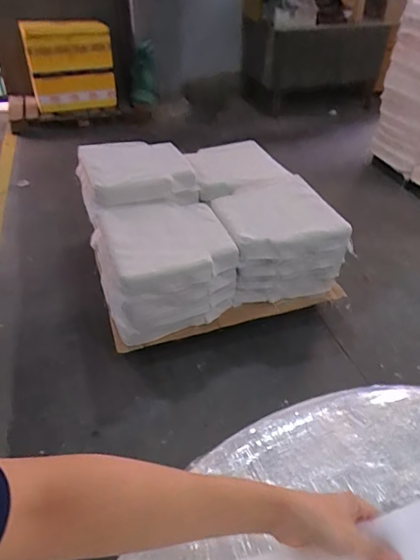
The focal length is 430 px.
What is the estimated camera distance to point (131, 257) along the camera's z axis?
1.667 m

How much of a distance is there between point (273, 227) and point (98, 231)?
2.555 ft

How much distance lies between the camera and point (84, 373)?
182.9cm

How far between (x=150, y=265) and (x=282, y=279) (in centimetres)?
59.3

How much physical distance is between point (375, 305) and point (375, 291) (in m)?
0.074

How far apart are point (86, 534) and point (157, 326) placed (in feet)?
4.436

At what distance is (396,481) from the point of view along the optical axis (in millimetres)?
691

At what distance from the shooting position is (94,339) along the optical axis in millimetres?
1883

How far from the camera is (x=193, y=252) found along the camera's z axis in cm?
165.1

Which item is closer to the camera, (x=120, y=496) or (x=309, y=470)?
(x=120, y=496)

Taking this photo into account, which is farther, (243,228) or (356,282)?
(356,282)

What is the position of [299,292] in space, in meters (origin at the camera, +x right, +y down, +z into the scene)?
(0.402, 0.057, 1.915)

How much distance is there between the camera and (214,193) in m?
2.051

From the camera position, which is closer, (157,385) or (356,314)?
(157,385)

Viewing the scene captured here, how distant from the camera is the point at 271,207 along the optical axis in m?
1.847

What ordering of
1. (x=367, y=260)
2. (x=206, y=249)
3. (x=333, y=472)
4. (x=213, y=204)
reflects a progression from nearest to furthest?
(x=333, y=472), (x=206, y=249), (x=213, y=204), (x=367, y=260)

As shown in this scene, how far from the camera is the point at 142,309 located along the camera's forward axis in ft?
5.514

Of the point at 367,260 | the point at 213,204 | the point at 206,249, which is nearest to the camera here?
the point at 206,249

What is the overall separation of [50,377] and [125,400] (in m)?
0.387

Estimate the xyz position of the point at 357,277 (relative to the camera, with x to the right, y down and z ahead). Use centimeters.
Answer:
(74.7, -1.2, 217.4)

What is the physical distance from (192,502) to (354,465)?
0.410m

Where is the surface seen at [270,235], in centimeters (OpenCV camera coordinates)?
(25.6, -18.9, 181.3)

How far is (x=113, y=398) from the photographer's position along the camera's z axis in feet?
5.670
